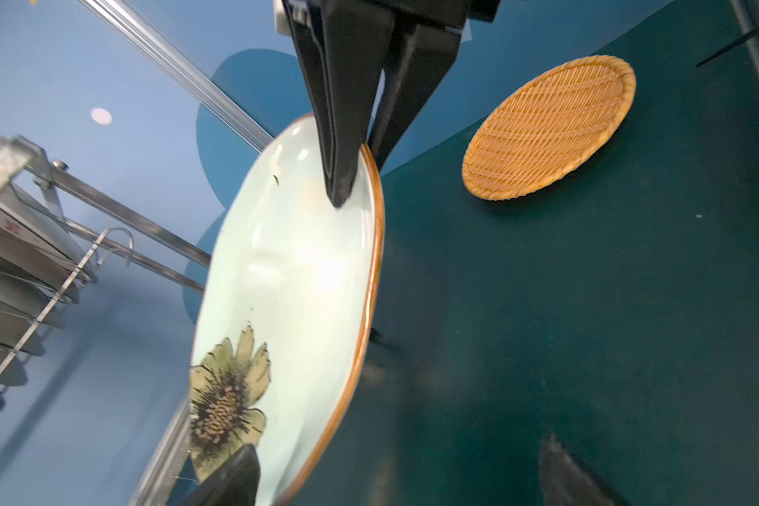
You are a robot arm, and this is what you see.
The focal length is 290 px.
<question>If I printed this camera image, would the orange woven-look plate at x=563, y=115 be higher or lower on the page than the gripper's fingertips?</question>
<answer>higher</answer>
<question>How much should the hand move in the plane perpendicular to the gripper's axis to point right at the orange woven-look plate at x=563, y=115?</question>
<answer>18.7cm right and 9.5cm up</answer>
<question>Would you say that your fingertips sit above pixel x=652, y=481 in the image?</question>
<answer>yes</answer>
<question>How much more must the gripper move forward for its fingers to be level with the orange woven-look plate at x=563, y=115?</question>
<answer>30.7cm</answer>
